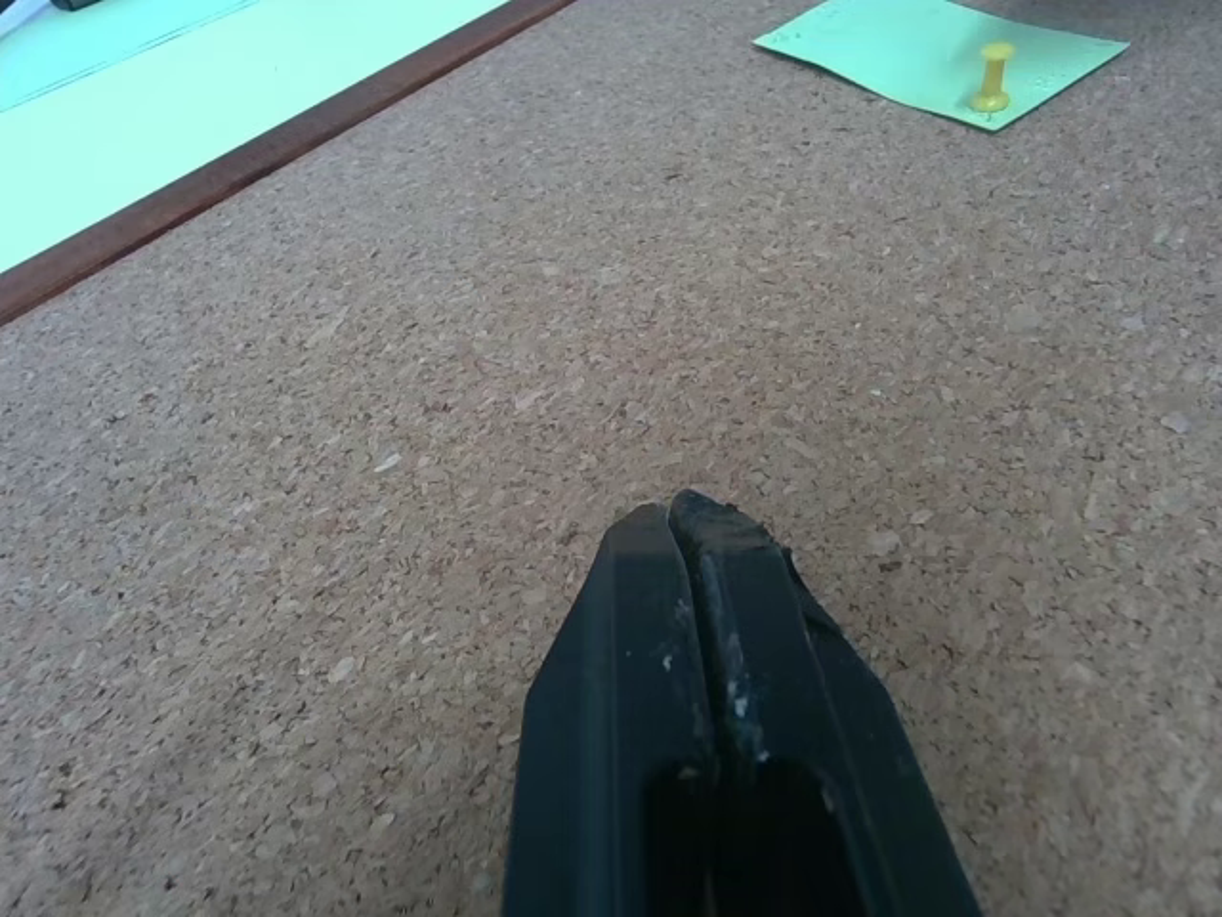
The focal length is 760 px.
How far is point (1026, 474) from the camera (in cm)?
10.6
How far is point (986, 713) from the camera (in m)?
0.087
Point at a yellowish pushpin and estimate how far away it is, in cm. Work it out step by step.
Pixel: (991, 73)
Edges: (987, 112), (996, 42)
Size in pixels = sqrt((996 - 987)^2 + (112 - 42)^2) = 71 px
Actual size: about 1.5 cm
Depth = focal length * actual size / size in pixels = 760 * 1.5 / 71 = 16.1 cm
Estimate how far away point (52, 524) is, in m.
0.126
